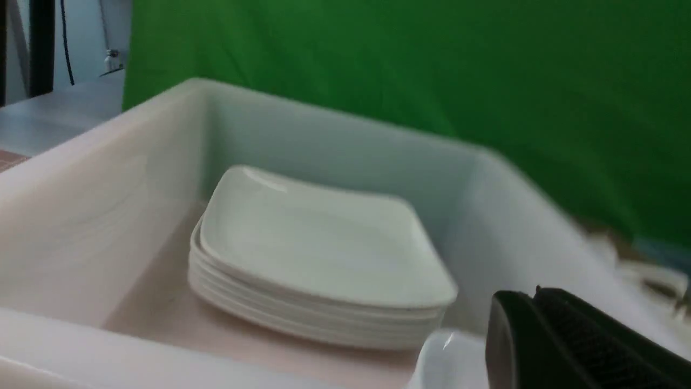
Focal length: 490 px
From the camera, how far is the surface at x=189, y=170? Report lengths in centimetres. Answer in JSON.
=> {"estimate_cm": 54.6}
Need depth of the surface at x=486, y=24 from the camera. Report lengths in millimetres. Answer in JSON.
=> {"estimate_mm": 600}
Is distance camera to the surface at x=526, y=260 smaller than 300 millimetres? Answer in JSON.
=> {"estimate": false}
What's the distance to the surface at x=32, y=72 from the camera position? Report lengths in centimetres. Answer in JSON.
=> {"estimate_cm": 82.2}
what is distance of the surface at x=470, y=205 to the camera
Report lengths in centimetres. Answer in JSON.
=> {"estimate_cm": 59.4}
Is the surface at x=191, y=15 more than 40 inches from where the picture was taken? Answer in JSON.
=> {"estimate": false}
